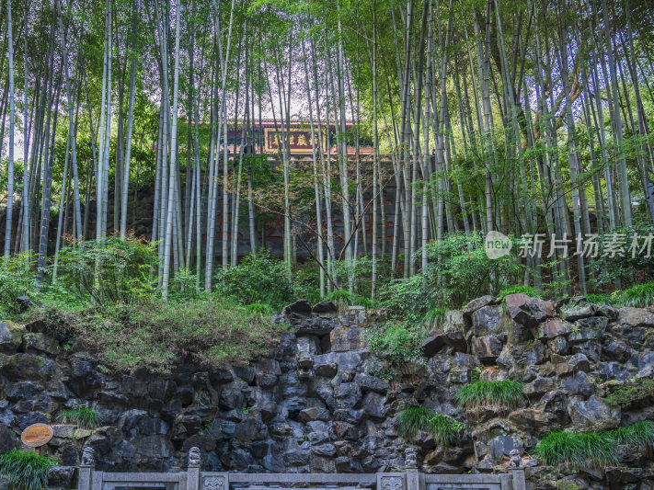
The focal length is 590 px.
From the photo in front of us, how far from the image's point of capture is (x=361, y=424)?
21.7 feet

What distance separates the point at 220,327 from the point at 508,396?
3053 mm

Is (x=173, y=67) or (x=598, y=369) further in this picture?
(x=173, y=67)

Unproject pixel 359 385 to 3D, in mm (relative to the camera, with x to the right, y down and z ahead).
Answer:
(370, 1619, 6797)

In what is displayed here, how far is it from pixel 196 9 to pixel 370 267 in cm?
503

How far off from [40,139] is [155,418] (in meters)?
5.84

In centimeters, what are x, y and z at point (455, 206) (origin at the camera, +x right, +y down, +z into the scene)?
(197, -59, 907)

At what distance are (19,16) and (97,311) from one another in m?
5.20

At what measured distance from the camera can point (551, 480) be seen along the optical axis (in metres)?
5.22

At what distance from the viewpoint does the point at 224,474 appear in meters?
4.57

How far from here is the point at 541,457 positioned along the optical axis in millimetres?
5348

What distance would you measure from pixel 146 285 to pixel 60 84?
4.83 m

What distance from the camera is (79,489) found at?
441 cm

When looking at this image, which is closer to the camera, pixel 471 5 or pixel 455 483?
pixel 455 483

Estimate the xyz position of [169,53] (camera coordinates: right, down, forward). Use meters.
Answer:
(-2.54, -3.09, 9.51)

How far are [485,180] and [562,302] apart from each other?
79.2 inches

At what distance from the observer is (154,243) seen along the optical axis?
22.7 feet

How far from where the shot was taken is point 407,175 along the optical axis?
349 inches

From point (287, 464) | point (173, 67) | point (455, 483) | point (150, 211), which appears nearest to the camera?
point (455, 483)

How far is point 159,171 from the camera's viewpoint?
8227 mm

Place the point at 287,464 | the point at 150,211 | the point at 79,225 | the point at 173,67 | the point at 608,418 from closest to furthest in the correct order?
the point at 608,418, the point at 287,464, the point at 79,225, the point at 173,67, the point at 150,211

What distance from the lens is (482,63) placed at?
7830mm

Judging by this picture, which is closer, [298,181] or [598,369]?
[598,369]
